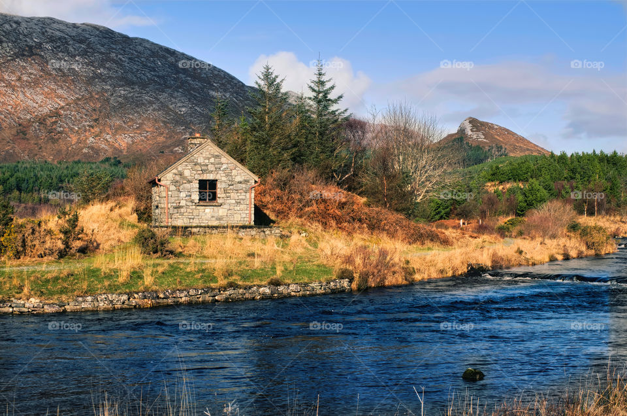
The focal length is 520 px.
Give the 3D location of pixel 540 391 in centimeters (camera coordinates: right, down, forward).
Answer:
(567, 458, 1305)

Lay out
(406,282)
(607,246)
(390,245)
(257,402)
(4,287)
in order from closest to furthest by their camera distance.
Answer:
(257,402)
(4,287)
(406,282)
(390,245)
(607,246)

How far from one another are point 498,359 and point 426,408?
5.13 m

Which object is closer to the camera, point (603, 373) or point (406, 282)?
point (603, 373)

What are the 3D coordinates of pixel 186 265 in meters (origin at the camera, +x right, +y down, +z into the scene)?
(-6.52, 2.97, 26.80)

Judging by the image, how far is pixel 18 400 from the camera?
12227mm

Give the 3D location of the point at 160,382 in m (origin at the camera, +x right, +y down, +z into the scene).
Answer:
(-3.99, 4.56, 13.62)

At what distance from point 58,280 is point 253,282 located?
28.5ft

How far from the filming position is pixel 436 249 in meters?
42.5

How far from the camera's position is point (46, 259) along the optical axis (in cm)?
2650

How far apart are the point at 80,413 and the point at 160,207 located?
27.7 meters

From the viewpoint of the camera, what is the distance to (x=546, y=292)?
2828 cm

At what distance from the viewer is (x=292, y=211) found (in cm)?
4409

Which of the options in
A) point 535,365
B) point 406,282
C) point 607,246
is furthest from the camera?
point 607,246

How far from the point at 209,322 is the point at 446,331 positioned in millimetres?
9076

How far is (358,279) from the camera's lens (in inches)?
1119

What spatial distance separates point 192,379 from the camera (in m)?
13.9

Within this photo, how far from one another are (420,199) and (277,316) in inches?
1744

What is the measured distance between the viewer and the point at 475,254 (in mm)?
38156

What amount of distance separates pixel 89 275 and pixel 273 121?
3692 centimetres

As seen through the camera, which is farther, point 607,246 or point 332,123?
point 332,123

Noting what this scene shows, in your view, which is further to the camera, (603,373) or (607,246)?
(607,246)

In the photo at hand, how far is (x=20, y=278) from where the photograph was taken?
22.5 metres
